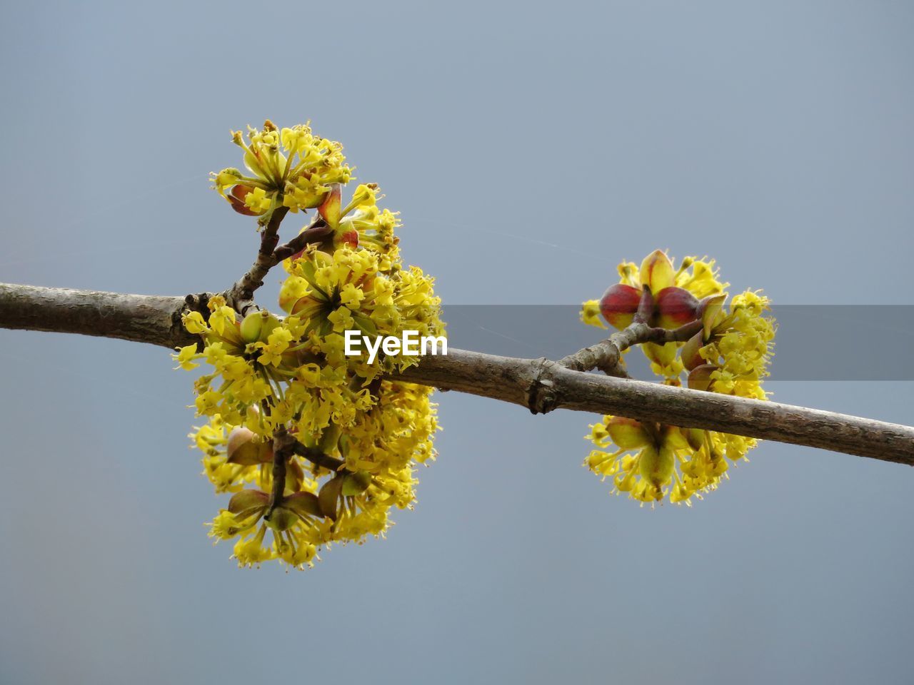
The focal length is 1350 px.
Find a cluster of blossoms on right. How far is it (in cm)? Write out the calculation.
Location: (689, 359)
Edge pixels: (658, 501), (702, 260)
Size in pixels = sqrt((702 - 658)^2 + (501 - 260)^2) = 245 px
Physical size ≈ 3.5 cm
Distance from the camera = focal length * physical size / size in pixels = 1350 * 3.5 / 245 = 19.3 cm
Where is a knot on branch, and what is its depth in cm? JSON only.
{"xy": [542, 387], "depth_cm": 16.4}
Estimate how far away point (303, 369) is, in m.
0.16
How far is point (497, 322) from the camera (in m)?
0.24
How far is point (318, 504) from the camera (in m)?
0.19
